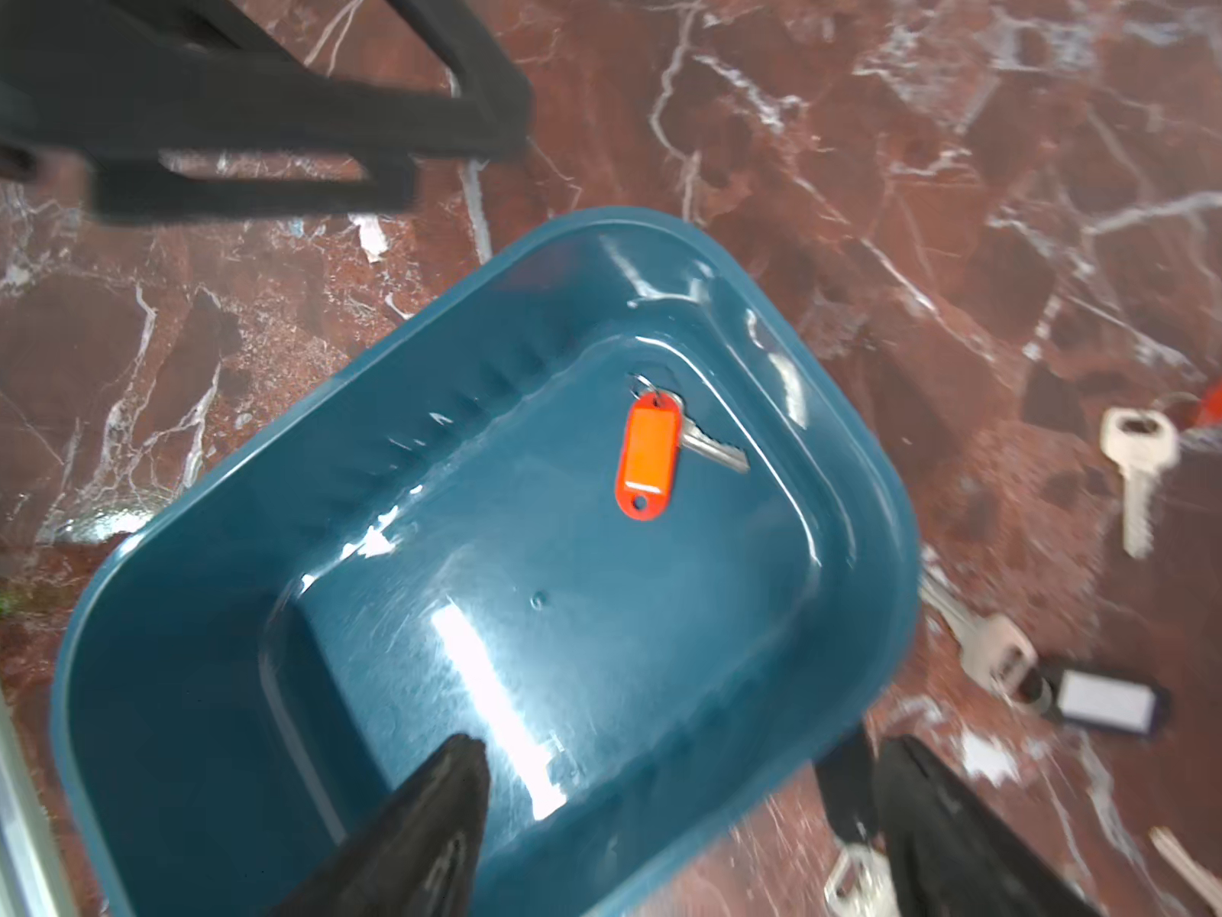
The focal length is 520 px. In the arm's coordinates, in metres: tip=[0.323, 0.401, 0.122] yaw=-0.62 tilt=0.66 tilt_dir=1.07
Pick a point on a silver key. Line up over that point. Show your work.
Silver key: pixel (1141, 437)
Going straight down, the gripper lands at: (705, 659)
Error right in the picture ≈ 0.169 m
Error up in the picture ≈ 0.080 m
Picture right, in the arm's axes = (cos(yaw), sin(yaw)) = (cos(-0.62), sin(-0.62)) = (0.814, -0.581)
Picture up, in the arm's axes = (-sin(yaw), cos(yaw)) = (0.581, 0.814)
Move = error right × picture right + error up × picture up = 0.169 × (0.814, -0.581) + 0.080 × (0.581, 0.814) = (0.184, -0.033) m
New position = tip + move = (0.323, 0.401) + (0.184, -0.033) = (0.507, 0.368) m
Distance to move = √(0.184² + (-0.033)²) = 0.187 m
Lined up already (within 0.02 m)? 0.187 ≥ 0.02, so no
